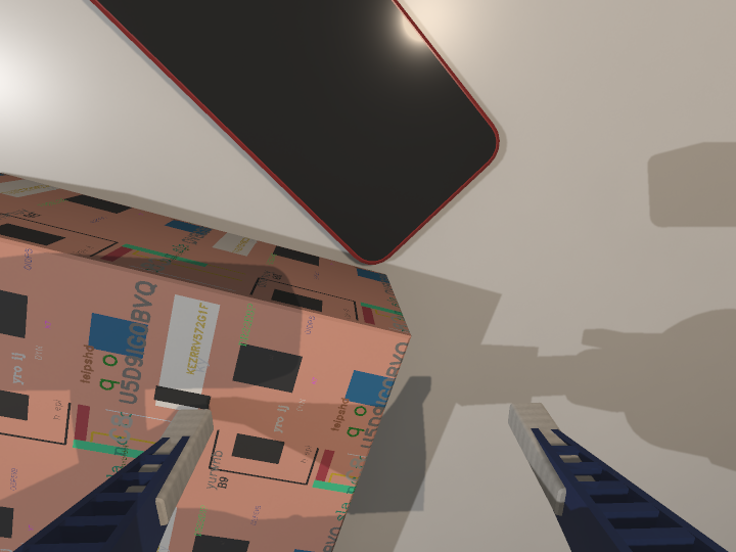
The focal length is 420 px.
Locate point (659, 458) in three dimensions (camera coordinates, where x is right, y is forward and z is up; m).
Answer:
(0.161, 0.232, -0.101)

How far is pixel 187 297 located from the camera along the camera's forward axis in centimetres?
11.6

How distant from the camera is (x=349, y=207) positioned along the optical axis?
6.45 inches

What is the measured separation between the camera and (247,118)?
150mm

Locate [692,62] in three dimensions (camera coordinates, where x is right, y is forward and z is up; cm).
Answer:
(12.8, 16.6, 8.4)

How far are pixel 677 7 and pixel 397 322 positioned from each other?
160mm

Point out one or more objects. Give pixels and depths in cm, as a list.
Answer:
- box [172,341]: 12.0 cm
- phone [326,104]: 15.1 cm

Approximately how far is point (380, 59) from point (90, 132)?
0.110 meters

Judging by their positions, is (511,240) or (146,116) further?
(511,240)

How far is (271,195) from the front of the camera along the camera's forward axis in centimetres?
16.8

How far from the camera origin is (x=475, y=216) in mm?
178

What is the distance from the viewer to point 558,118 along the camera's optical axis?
6.61 inches

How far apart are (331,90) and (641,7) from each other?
0.121 metres

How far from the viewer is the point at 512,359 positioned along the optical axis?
203 mm

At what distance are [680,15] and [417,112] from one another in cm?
10.8

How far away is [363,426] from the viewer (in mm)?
135

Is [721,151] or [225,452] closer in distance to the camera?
[225,452]

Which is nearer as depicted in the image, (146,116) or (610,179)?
(146,116)
